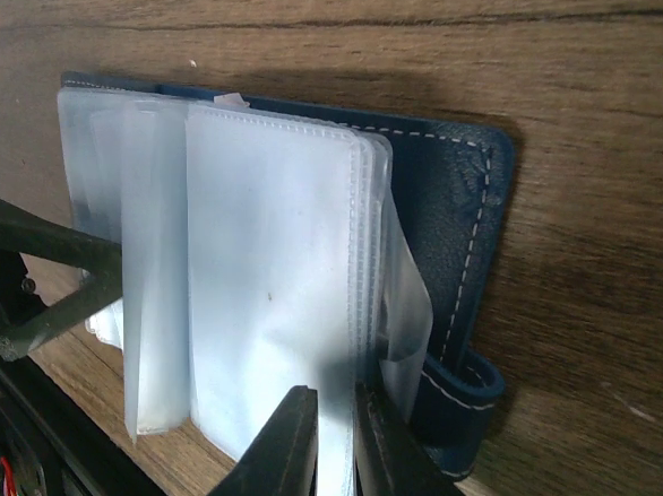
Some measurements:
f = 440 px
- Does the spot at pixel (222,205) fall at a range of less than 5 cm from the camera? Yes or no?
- No
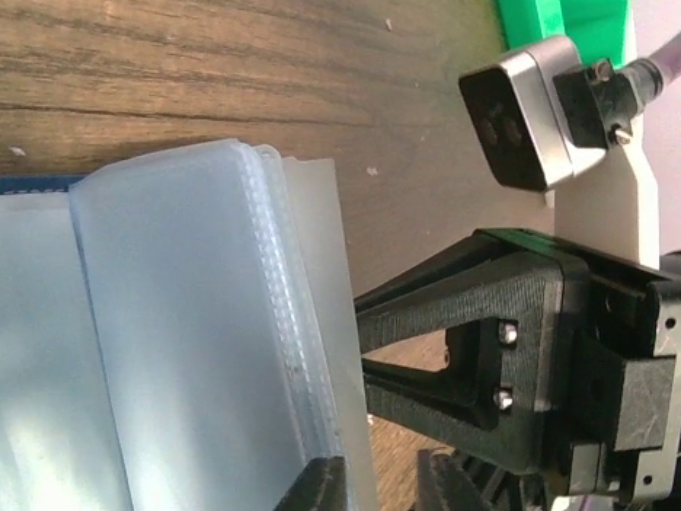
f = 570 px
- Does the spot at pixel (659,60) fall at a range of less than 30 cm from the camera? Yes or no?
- Yes
